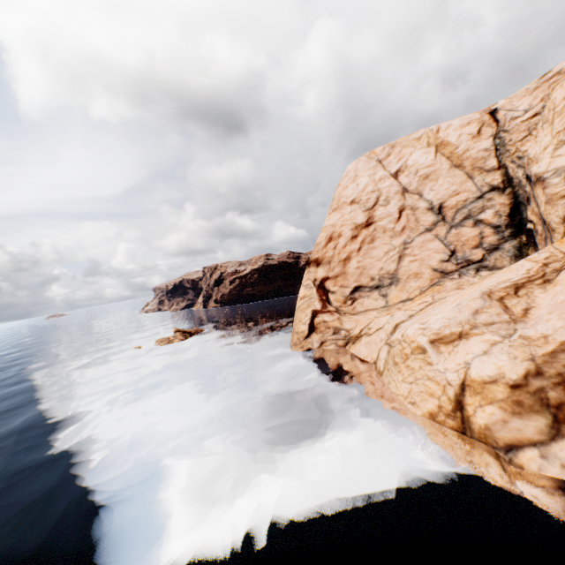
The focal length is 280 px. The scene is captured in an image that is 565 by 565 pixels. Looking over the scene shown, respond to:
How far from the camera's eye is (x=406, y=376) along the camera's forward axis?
20109mm

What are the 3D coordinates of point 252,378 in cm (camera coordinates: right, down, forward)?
(-302, 977, 2883)

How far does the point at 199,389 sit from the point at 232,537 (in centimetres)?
1770

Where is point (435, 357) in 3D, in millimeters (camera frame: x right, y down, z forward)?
(9912, 4885, 18281)

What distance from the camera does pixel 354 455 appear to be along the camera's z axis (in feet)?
50.5

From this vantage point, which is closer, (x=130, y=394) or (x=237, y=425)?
(x=237, y=425)

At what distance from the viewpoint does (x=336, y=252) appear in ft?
146

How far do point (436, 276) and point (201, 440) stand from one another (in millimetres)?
30748

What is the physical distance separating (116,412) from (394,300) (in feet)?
112

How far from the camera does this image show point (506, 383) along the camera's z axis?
14.4m

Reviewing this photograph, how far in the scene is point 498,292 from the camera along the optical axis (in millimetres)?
18781

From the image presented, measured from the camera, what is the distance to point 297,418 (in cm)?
2011

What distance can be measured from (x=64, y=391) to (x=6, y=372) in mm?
30615

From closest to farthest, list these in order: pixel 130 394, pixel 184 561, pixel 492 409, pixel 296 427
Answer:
pixel 184 561, pixel 492 409, pixel 296 427, pixel 130 394

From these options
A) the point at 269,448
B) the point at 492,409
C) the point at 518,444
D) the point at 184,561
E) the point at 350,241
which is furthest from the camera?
the point at 350,241

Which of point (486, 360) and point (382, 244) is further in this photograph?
point (382, 244)

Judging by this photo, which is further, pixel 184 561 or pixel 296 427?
pixel 296 427

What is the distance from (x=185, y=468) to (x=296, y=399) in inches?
366

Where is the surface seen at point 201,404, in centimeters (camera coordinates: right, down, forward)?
(-710, 1075, 2483)

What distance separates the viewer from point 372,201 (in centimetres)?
4428

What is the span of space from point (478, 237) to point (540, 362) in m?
24.2

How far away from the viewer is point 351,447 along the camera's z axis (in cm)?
1606

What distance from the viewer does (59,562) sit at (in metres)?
12.1
